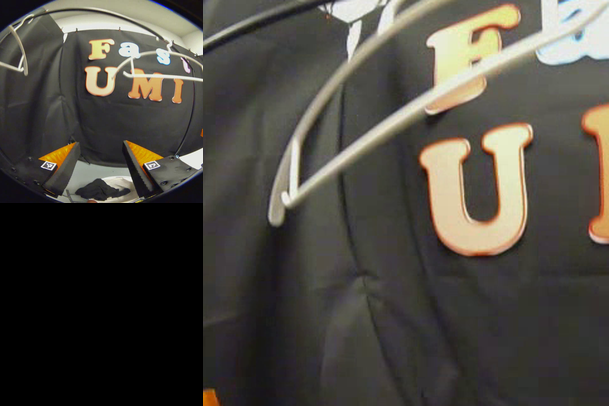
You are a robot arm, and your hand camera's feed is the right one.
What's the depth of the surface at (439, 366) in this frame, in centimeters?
105.6 cm.
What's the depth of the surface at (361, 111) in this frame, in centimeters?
133.1 cm.
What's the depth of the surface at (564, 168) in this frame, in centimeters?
84.4 cm.
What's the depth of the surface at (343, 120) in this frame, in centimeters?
138.2 cm.
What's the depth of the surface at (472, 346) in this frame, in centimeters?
98.3 cm.
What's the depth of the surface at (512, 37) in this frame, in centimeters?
103.0 cm.
